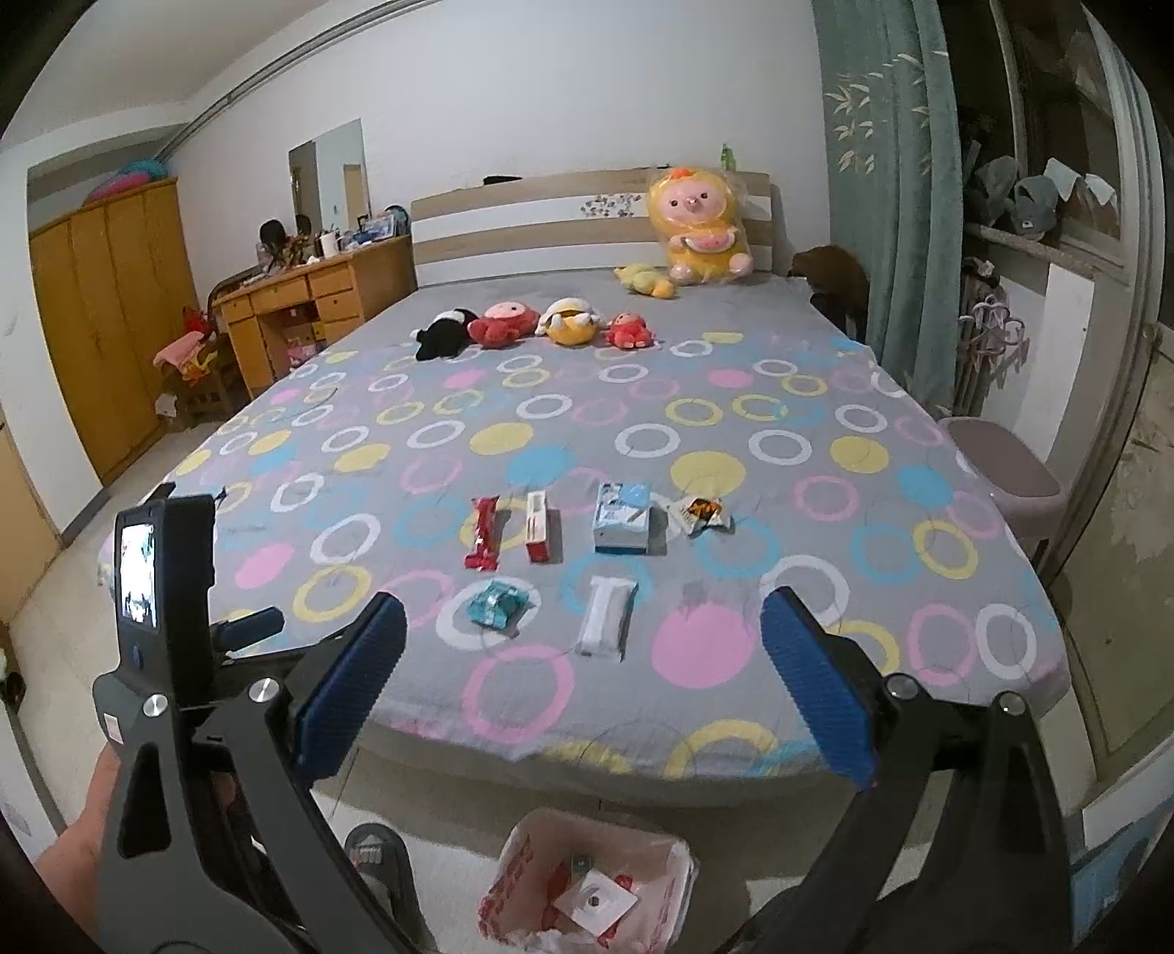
If the small snack packet near (703, 512) stays put and the red wrapper near (483, 533) is nudged so they touch, which way is the red wrapper near (483, 533) nudged, left or right, as the camera sees it?
Answer:
right
To drag a cursor across this photo from the red wrapper near (483, 533) to the small snack packet near (703, 512), which way would you move the mouse, left or right?
Answer:
right
